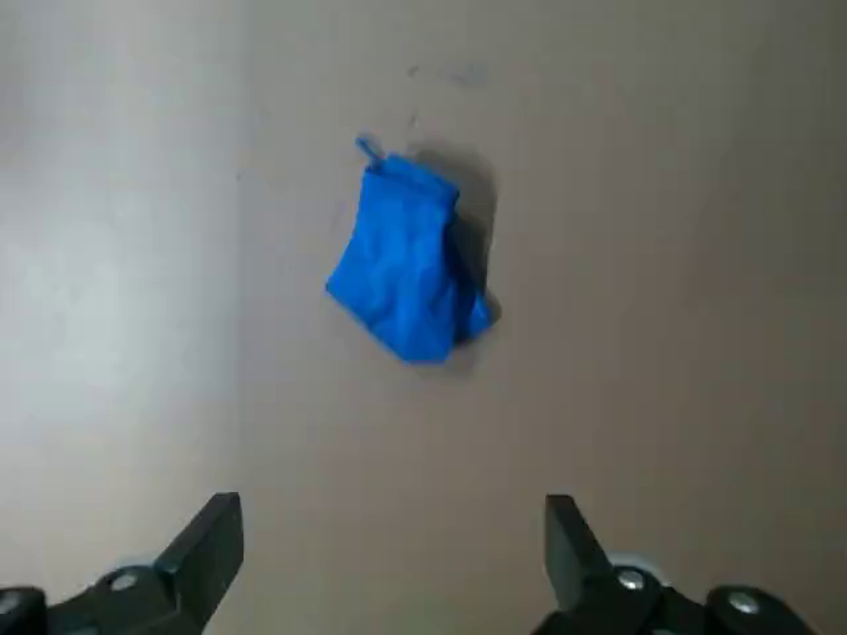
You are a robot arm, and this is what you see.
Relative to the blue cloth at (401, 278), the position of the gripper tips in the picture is lower.
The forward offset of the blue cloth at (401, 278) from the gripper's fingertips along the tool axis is 25.5 centimeters.
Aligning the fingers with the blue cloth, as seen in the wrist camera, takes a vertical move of 5.8 centimeters up.
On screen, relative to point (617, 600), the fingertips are higher.
